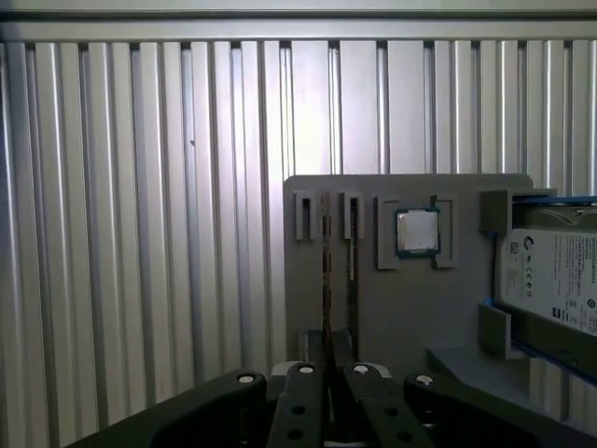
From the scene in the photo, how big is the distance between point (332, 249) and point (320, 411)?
20.9 cm

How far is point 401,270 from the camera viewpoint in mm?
297

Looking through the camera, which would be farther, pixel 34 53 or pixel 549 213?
pixel 34 53

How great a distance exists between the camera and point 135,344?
296mm

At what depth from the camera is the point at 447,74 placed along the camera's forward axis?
0.30 meters

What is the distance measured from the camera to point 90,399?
11.69 inches

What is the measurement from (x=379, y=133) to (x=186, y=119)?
0.15m

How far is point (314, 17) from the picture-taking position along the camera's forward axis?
0.966 feet

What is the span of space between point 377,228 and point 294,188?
0.235 ft

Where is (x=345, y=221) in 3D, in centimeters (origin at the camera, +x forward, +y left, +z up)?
(27.4, -3.4, 0.5)

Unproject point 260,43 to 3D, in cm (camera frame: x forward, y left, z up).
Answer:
(29.3, 3.1, 14.8)

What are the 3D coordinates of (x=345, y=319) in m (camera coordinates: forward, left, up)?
(0.297, -0.037, -0.073)

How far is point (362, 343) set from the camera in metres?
0.30

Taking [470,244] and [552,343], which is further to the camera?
[470,244]

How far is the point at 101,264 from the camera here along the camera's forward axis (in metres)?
0.29

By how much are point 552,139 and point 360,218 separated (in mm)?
185

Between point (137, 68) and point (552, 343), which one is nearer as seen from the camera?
point (552, 343)

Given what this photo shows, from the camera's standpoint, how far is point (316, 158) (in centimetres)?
29.7

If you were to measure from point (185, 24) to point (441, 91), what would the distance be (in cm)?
21.3

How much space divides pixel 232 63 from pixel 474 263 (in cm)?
25.3

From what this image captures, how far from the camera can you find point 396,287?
297mm
